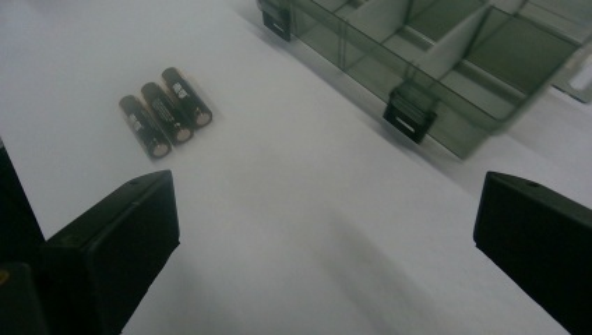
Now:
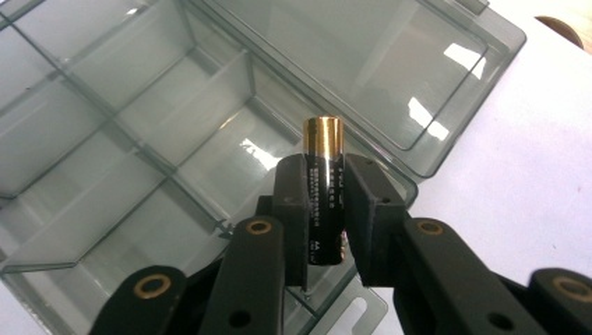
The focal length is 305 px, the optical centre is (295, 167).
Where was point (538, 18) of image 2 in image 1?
out of view
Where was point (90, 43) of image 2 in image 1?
out of view
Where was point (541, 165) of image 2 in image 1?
out of view
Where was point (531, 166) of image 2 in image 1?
out of view
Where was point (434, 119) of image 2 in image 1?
out of view
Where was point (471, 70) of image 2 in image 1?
out of view
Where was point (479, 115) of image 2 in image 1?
out of view
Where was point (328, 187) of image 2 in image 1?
moved
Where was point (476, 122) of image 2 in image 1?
out of view
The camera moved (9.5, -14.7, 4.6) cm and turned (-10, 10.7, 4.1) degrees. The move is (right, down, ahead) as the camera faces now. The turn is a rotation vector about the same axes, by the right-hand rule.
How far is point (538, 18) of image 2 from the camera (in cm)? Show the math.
Same point in image 1: out of view, so can't triangulate
Estimated depth ~ 21.0 cm
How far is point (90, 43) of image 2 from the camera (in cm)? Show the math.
Same point in image 1: out of view, so can't triangulate
Estimated depth ~ 18.1 cm
